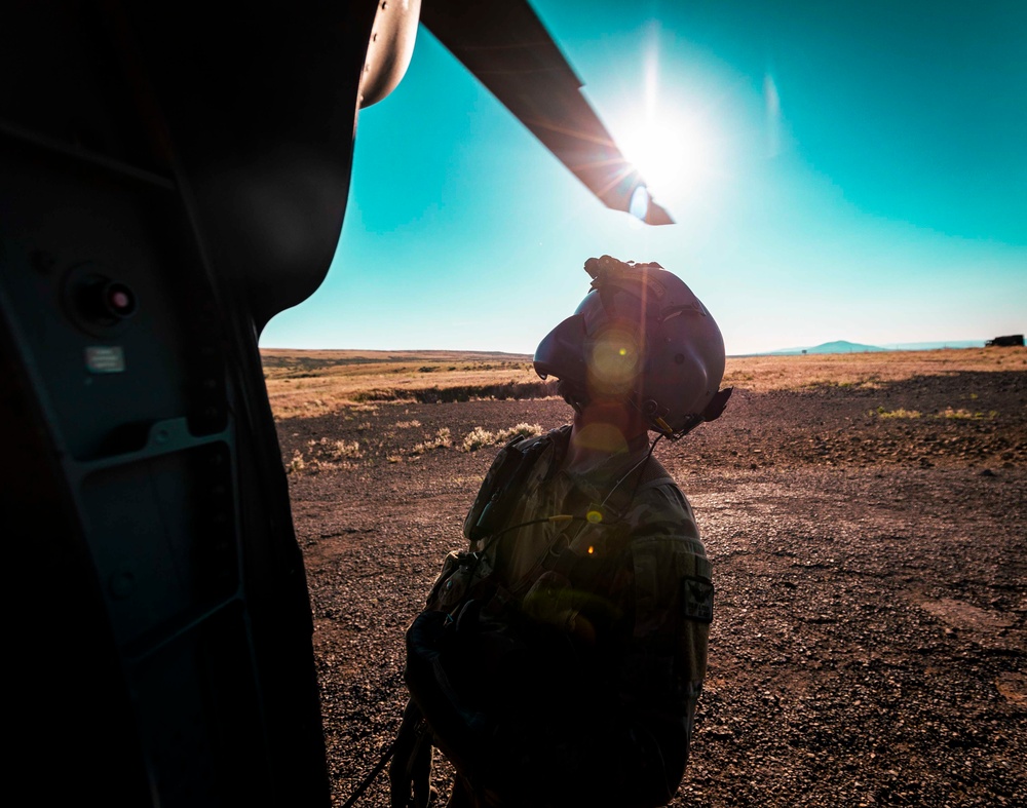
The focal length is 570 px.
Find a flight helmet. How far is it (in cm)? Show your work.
Position in the image: (639, 348)
Opposite edges: (575, 311), (727, 397)
Apparent size = √((727 - 575)² + (397 - 311)²) = 175 px
Actual size ≈ 28.0 cm
Distance = focal length × actual size / apparent size = 570 × 28.0 / 175 = 91.2 cm
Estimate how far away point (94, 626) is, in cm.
71.1
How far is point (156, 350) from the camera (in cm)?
74.6
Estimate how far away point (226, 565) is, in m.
0.763
